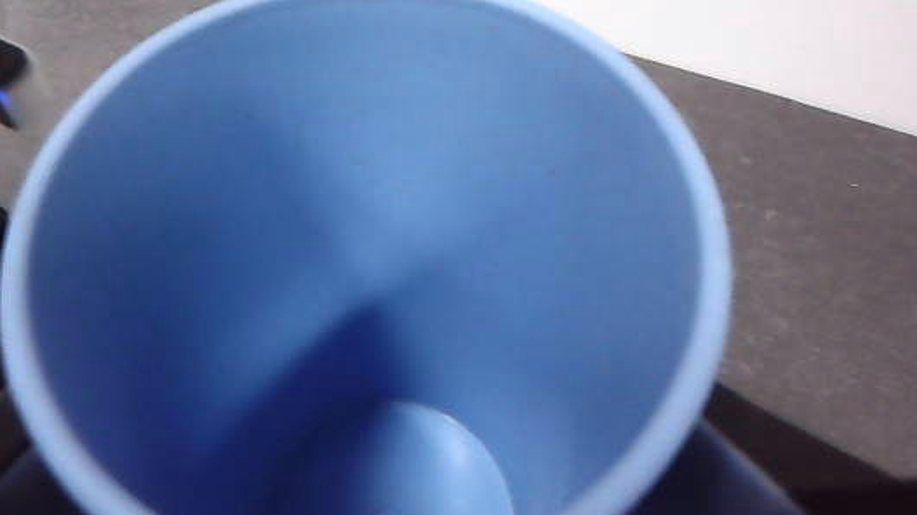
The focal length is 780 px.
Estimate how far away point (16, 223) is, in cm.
8.2
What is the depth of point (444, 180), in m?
0.124
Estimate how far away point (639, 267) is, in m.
0.093
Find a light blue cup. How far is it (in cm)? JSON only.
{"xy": [366, 256], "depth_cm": 13.8}
